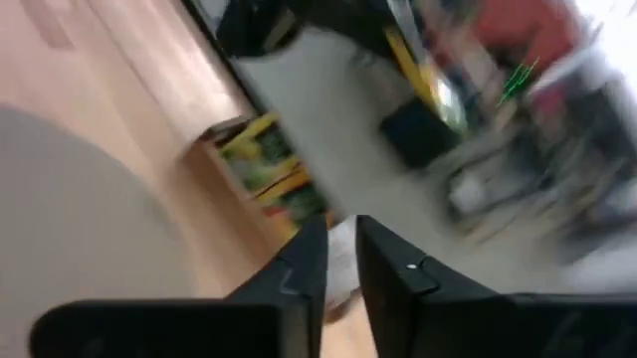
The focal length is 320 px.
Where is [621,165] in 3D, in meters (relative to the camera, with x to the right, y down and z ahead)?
(2.483, -0.103, 2.598)

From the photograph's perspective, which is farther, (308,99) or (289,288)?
(308,99)

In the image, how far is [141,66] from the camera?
0.38m

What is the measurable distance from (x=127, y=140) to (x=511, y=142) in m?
3.24

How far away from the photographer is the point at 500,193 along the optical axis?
3.19 m

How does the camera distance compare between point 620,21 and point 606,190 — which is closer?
point 620,21

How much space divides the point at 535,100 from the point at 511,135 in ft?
1.13

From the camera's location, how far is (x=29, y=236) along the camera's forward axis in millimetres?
239

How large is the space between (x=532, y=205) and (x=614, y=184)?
614 millimetres

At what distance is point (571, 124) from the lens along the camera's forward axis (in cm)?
263.2

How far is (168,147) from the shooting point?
0.36 m

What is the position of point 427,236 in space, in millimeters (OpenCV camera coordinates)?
(886, 461, 2565)

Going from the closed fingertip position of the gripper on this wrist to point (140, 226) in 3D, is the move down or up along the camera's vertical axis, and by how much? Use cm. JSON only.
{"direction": "down", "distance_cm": 2.6}

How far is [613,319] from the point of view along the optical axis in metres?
0.03

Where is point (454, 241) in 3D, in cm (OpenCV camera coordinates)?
(122.9, 55.9, 286.0)

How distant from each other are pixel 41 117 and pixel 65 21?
12.9 centimetres

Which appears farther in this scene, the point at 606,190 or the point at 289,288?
the point at 606,190

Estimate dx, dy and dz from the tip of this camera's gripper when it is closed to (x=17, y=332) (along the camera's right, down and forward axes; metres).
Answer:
(-0.208, 0.084, 0.103)

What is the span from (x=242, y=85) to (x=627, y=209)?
3575mm

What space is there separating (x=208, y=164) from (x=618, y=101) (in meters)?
3.25

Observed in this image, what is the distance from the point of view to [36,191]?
0.834 feet

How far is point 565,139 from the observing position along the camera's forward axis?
269.2cm

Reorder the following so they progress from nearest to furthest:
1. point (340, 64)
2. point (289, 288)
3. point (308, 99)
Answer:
point (289, 288) < point (308, 99) < point (340, 64)

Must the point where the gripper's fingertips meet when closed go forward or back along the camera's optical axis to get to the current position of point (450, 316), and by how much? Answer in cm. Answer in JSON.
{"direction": "back", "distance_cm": 5.9}

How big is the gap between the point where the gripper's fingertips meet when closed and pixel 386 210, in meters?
2.27

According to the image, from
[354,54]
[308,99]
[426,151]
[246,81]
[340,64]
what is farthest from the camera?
[354,54]

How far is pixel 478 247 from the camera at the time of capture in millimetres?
3147
